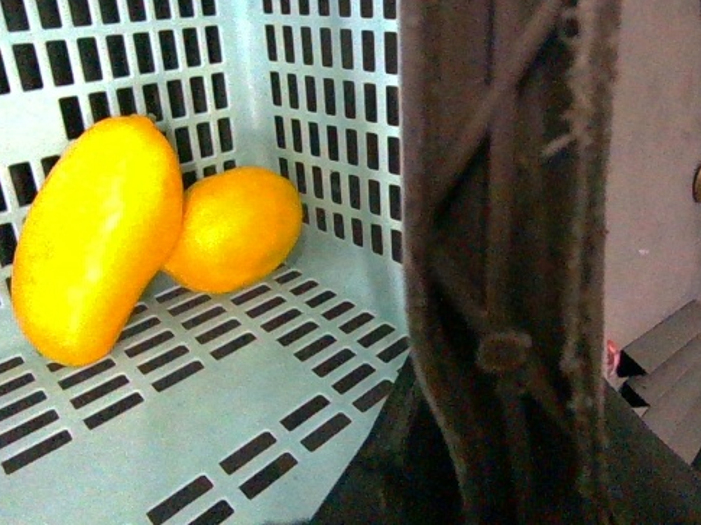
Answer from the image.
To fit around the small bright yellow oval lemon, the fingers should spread 67 mm.
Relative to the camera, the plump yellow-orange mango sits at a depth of 265 mm.
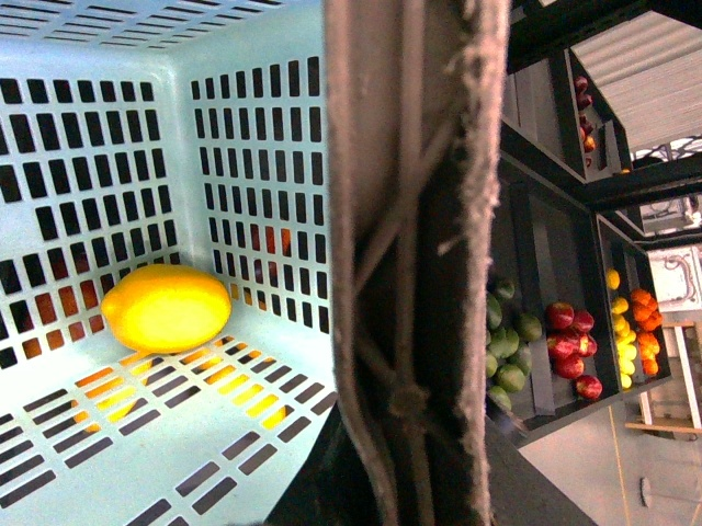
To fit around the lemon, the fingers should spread 60 mm.
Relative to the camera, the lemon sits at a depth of 283 mm.
